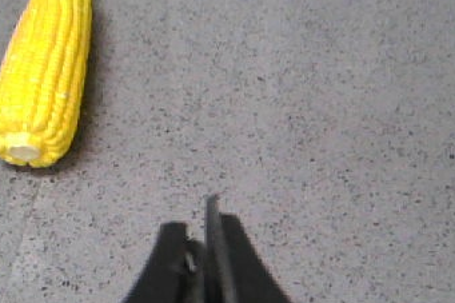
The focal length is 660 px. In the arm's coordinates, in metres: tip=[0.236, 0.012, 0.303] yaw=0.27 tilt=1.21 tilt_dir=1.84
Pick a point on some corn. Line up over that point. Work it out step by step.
Corn: at (35, 99)
Spot straight below the gripper: below the picture
Gap right in the picture ~ -0.090 m
Gap up in the picture ~ 0.200 m
Picture right, in the arm's axes = (cos(yaw), sin(yaw)) = (cos(0.27), sin(0.27)) = (0.964, 0.267)
Picture up, in the arm's axes = (-sin(yaw), cos(yaw)) = (-0.267, 0.964)
Move = gap right * picture right + gap up * picture up = -0.090 * (0.964, 0.267) + 0.200 * (-0.267, 0.964) = (-0.140, 0.169) m
Goal = tip + move = (0.236, 0.012) + (-0.140, 0.169) = (0.096, 0.181) m
Distance to move = sqrt((-0.140)**2 + 0.169**2) = 0.219 m
Lined up already (within 0.02 m)? 0.219 >= 0.02, so no
